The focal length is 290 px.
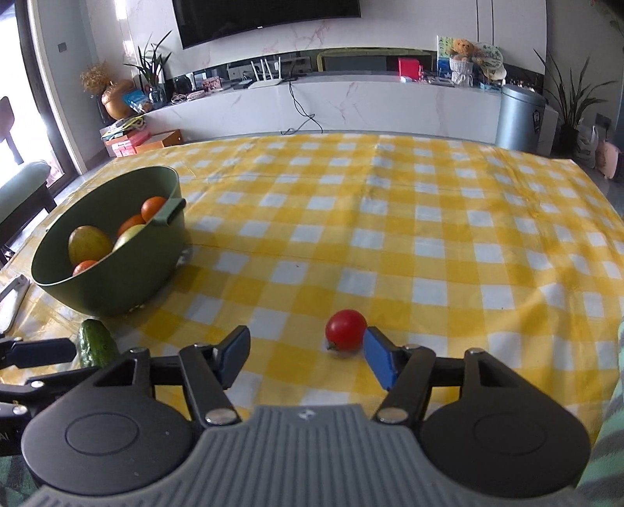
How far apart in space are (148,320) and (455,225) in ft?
1.053

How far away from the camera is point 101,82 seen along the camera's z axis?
63.32 inches

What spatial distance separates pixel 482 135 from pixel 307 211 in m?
1.538

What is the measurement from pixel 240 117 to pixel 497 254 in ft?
5.800

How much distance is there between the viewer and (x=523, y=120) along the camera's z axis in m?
0.986

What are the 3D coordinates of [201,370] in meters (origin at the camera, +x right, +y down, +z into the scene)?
(-0.032, 0.032, 0.079)

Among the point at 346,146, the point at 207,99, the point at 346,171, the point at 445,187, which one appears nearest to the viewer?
the point at 445,187

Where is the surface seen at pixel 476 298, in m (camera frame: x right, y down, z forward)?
(0.141, 0.030, 0.215)

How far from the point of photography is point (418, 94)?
50.93 inches

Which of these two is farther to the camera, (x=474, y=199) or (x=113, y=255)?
(x=474, y=199)

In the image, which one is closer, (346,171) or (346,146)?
(346,171)

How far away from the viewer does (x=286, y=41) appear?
143.5cm

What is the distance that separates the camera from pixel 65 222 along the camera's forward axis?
0.269 meters

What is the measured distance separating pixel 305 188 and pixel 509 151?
1.238 ft

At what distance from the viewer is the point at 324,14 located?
1.206 metres

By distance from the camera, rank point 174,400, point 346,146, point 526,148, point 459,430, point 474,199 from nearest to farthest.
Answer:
point 459,430 < point 174,400 < point 474,199 < point 346,146 < point 526,148

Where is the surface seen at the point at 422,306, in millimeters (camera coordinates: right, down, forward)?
(91, 35, 219)

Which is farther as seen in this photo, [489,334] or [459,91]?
[459,91]

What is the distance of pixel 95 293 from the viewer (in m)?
0.196

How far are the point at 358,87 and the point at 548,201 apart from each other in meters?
1.368

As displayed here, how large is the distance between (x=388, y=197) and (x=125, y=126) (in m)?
2.146

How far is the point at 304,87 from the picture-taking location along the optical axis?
143.3 centimetres

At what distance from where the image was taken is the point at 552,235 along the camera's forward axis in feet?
0.823
